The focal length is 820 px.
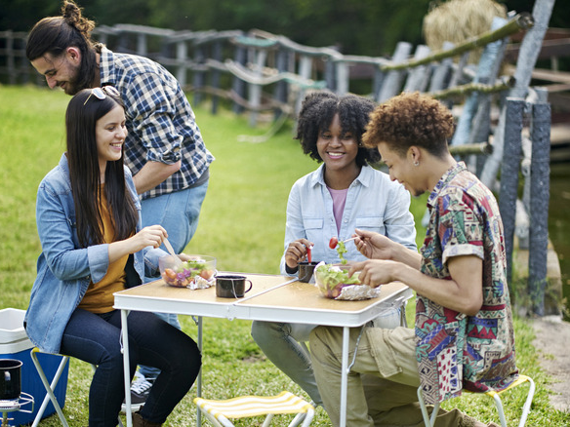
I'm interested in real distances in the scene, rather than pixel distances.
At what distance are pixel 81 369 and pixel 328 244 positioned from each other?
1.73 meters

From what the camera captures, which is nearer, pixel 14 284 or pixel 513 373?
pixel 513 373

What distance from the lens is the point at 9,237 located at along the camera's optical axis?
709cm

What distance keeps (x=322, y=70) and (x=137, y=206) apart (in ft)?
56.3

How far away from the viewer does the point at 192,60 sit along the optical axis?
19.6 metres

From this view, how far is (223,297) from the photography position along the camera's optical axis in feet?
9.50

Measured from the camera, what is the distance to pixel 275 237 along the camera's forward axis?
783cm

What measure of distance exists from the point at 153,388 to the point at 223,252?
397 centimetres

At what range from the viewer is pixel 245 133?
1527 centimetres

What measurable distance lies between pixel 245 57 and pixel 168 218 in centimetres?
1490

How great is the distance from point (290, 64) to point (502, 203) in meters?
11.4

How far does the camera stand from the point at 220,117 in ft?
57.7

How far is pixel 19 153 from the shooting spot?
34.2 feet

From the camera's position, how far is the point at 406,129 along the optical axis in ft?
9.25

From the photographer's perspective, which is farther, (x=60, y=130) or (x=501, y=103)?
(x=60, y=130)

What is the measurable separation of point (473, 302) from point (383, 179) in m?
1.08

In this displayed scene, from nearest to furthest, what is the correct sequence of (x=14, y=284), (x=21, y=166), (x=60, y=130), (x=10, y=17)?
(x=14, y=284) → (x=21, y=166) → (x=60, y=130) → (x=10, y=17)

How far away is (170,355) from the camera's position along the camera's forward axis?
3221mm

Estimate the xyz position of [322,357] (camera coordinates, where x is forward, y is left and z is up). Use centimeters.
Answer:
(296, -14, -52)

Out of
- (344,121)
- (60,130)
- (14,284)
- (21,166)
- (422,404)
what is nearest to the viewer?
(422,404)

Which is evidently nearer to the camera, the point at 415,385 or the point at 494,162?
the point at 415,385

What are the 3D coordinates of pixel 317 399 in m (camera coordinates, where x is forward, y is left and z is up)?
(3.52, -0.14, -0.80)

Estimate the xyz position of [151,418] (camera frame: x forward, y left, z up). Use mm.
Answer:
(3249, 527, -814)
